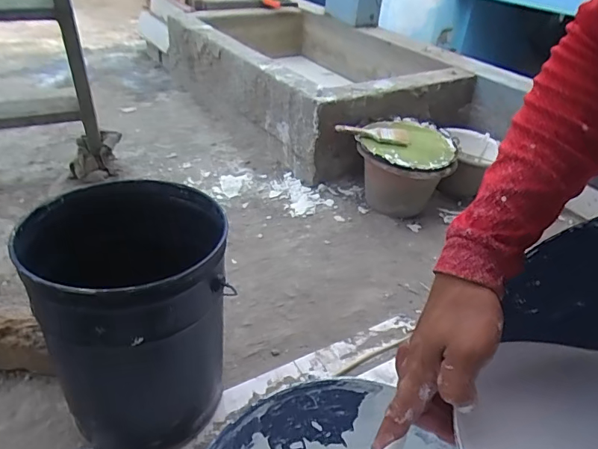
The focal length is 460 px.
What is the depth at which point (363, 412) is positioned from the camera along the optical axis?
0.485 metres

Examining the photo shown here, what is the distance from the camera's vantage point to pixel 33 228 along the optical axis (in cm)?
66.0

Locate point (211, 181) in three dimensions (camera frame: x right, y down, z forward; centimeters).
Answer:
(-28.0, -13.6, 146.9)

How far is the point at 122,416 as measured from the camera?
675 millimetres

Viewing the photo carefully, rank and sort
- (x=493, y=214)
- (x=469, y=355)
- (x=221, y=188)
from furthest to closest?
(x=221, y=188), (x=493, y=214), (x=469, y=355)

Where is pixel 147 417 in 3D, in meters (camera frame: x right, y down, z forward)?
(-0.231, 0.294, 0.691)

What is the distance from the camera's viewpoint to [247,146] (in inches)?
64.25

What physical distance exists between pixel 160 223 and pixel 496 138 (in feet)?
4.012

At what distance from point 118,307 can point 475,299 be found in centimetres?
42.0

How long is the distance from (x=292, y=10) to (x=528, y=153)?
229.5cm

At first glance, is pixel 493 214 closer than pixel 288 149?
Yes

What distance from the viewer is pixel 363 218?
1.343m

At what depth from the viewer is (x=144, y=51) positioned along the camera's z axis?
230.1 cm

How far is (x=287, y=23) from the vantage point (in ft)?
7.776

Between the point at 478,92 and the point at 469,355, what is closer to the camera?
the point at 469,355

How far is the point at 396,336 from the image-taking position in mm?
1004

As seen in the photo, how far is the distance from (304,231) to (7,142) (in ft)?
3.398

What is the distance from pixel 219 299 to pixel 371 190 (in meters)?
0.752

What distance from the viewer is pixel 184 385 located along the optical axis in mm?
694

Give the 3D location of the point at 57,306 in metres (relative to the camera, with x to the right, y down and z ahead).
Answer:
(-0.296, 0.101, 0.558)

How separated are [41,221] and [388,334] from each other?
71.2 centimetres

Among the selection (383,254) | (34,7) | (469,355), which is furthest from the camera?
(383,254)

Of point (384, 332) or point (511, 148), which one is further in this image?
point (384, 332)
